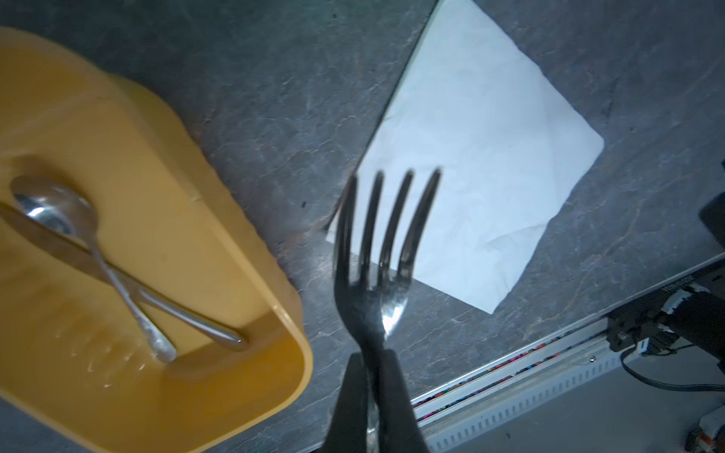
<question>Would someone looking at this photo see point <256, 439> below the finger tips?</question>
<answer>Yes</answer>
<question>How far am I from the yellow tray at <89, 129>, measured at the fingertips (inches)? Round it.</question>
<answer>9</answer>
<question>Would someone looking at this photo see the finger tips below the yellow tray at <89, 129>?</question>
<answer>Yes</answer>
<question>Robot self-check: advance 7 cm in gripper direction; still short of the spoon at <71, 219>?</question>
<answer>Yes</answer>
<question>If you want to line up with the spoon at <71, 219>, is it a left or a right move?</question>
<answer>left</answer>
